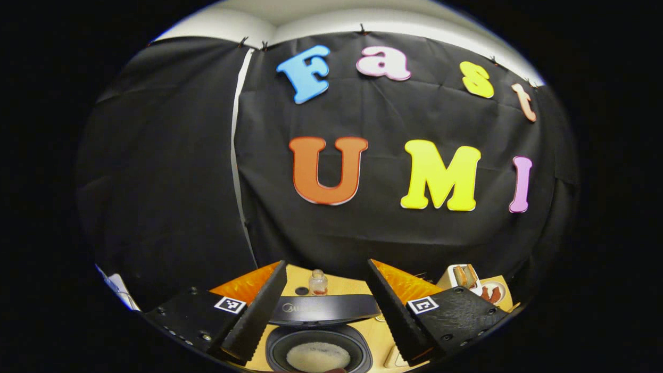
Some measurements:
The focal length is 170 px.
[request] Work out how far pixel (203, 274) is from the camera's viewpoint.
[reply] 53.0 centimetres
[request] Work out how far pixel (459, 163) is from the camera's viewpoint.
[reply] 50.4 centimetres
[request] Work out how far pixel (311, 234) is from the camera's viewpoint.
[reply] 68.1 centimetres
